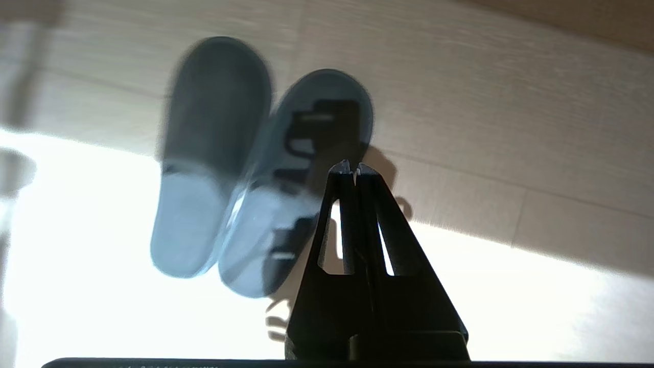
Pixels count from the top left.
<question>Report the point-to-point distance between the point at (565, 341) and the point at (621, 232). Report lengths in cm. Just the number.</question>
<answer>15.5</answer>
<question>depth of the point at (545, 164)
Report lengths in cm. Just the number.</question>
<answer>40.1</answer>
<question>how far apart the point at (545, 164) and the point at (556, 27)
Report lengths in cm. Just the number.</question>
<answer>16.5</answer>
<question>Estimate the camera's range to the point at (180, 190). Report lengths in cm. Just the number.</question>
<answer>36.0</answer>
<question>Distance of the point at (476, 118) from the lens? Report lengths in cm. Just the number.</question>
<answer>39.3</answer>
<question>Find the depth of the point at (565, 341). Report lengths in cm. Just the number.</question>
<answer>41.4</answer>
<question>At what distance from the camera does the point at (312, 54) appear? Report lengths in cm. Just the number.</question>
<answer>37.7</answer>
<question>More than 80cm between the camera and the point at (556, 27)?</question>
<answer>no</answer>
